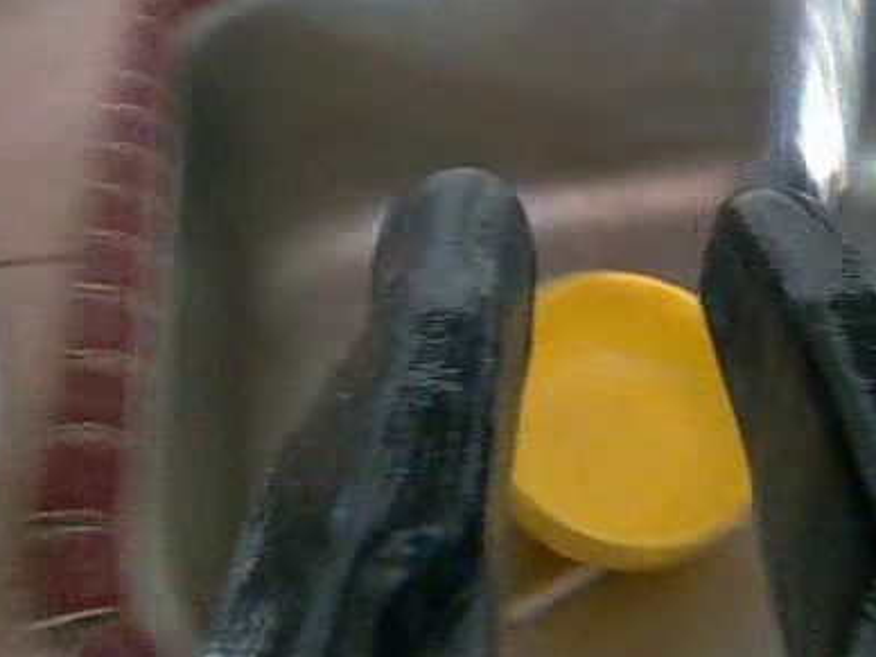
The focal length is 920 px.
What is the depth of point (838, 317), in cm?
7.3
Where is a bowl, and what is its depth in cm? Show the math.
Position in the image: (624, 414)
Opposite edges: (632, 272), (632, 572)
Apparent size = 572 - 272 = 300 px
Physical size ~ 10.7 cm
Distance = focal length * physical size / apparent size = 920 * 10.7 / 300 = 32.8 cm
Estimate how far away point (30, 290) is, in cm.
20.4
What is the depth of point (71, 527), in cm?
16.0
